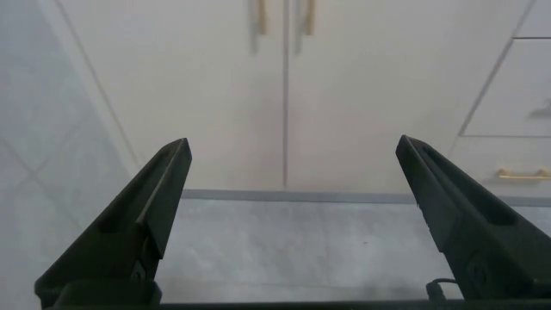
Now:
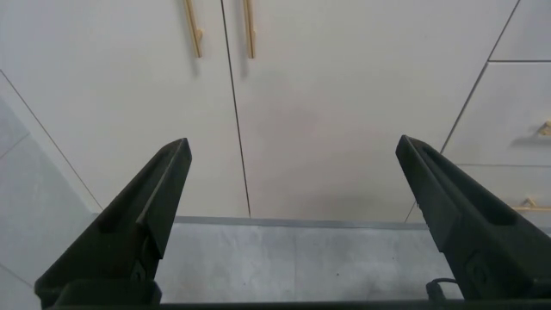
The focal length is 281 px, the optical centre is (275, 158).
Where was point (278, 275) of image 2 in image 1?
[310, 244]
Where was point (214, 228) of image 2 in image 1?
[247, 204]
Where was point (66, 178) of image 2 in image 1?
[118, 152]
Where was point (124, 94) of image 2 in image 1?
[187, 69]
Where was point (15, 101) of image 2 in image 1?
[86, 76]
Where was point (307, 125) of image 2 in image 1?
[348, 98]
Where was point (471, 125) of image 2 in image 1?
[492, 99]
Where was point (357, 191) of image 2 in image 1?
[386, 163]
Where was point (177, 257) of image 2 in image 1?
[215, 229]
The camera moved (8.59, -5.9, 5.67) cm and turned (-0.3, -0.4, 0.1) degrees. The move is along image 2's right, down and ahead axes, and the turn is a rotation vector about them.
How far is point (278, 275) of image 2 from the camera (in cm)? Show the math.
Match in image 1: (310, 244)
Lens distortion: small
Without the rotation = (310, 244) rotated by (0.3, 0.4, -0.1) degrees = (312, 242)
Disparity in x = 312 - 278 = 34 px
Pixels from centre = 312 - 275 = 37 px
Depth = (focal length * move right - pixels from centre * move ahead) / disparity = (281 * 8.59 - 37 * 5.67) / 34 = (2413.79 - 209.79) / 34 = 2204 / 34 = 64.8 cm
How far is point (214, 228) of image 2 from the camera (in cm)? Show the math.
Match in image 1: (247, 204)
Lens distortion: small
Without the rotation = (247, 204) rotated by (0.3, 0.4, -0.1) degrees = (249, 203)
Disparity in x = 249 - 214 = 35 px
Pixels from centre = 249 - 275 = -26 px
Depth = (focal length * move right - pixels from centre * move ahead) / disparity = (281 * 8.59 - (-26) * 5.67) / 35 = (2413.79 - (-147.42)) / 35 = 2561.21 / 35 = 73.2 cm
